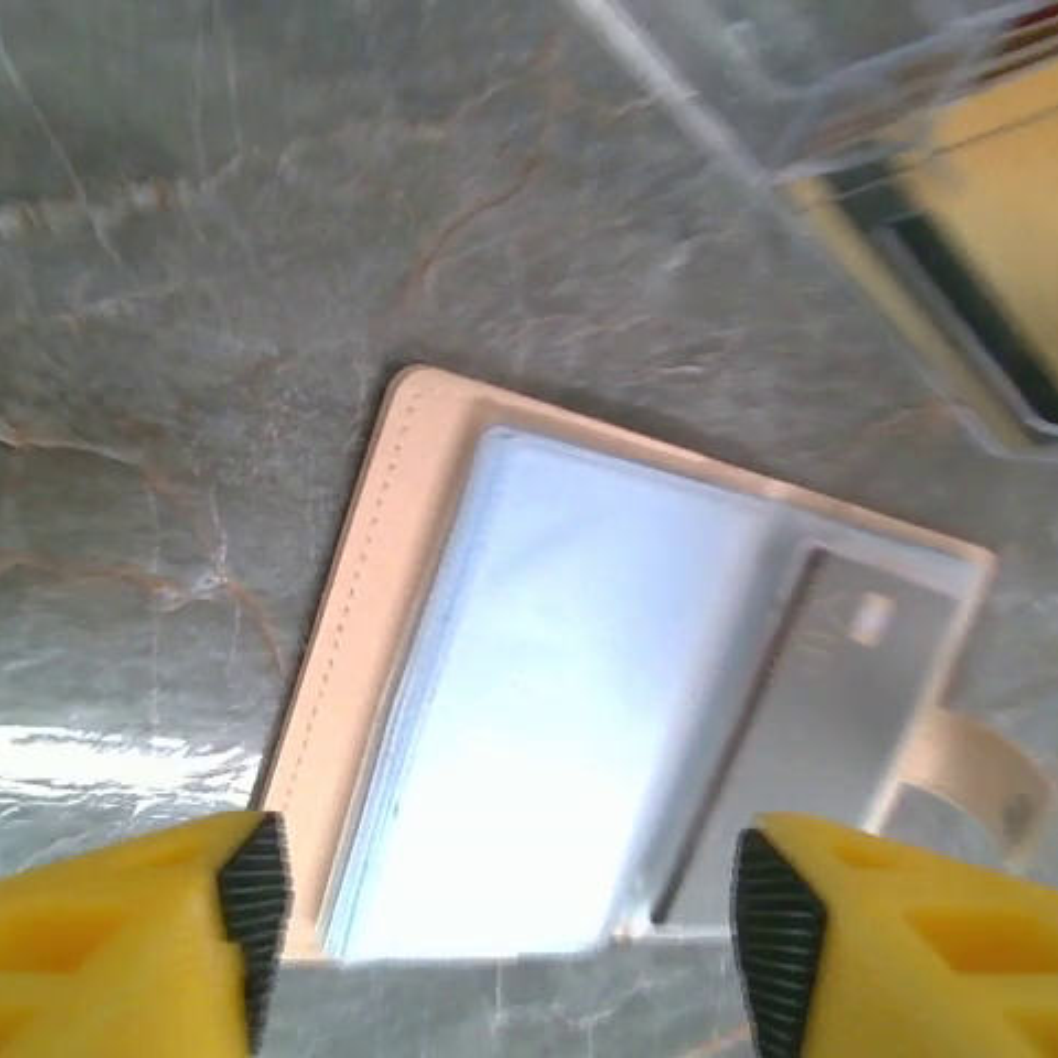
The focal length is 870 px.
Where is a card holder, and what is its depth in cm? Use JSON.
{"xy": [525, 710], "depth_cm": 15.2}
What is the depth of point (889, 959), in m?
0.064
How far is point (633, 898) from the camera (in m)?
0.178
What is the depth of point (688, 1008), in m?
0.213
